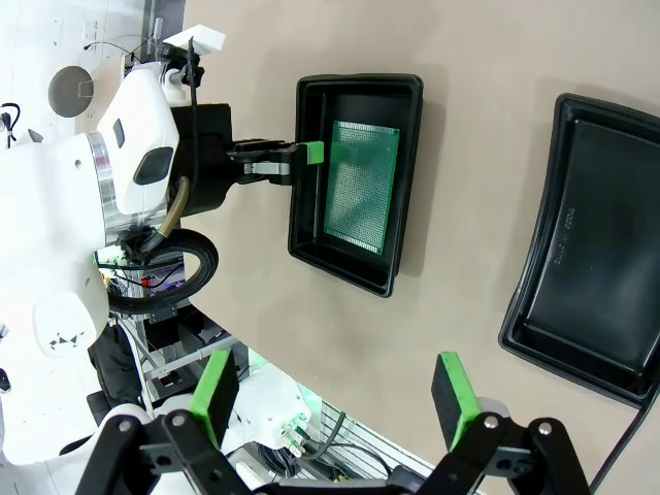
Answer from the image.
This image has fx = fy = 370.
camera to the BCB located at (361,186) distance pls about 353 mm
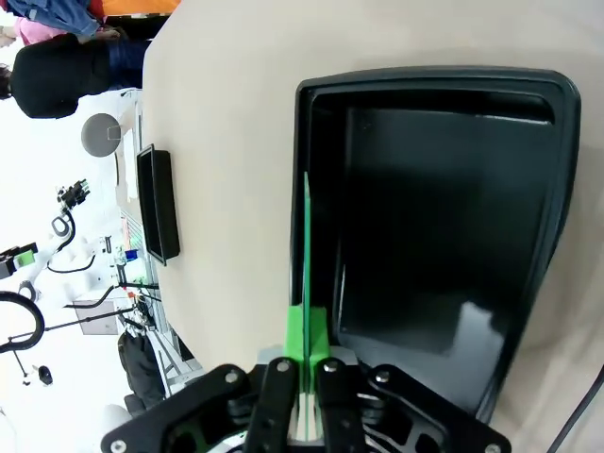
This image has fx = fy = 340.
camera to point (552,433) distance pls about 107 mm
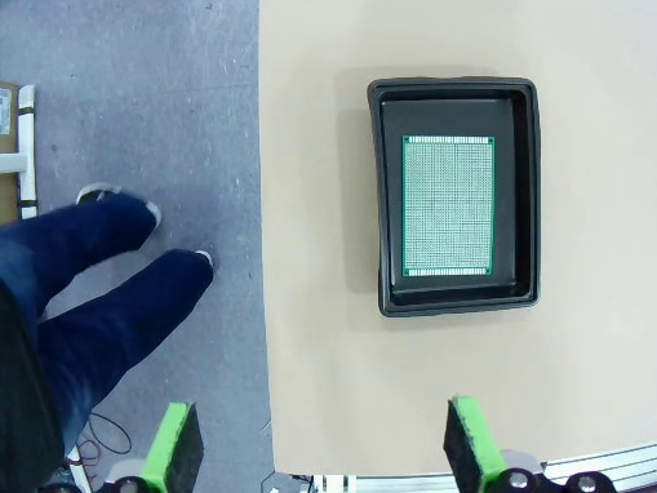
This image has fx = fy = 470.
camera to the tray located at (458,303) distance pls about 378 mm
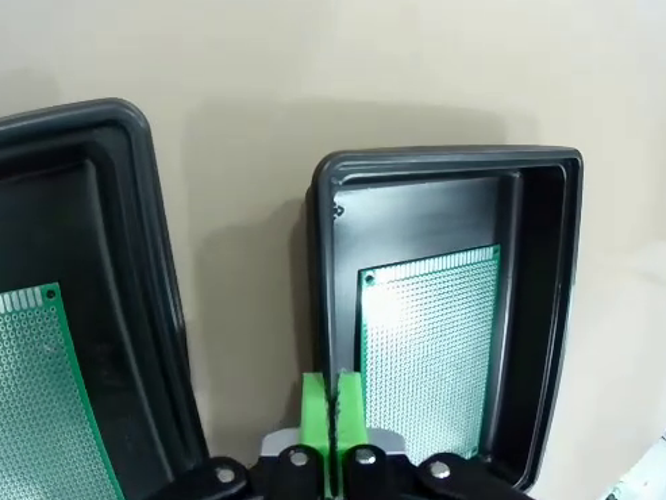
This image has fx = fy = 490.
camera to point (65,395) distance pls about 135 mm
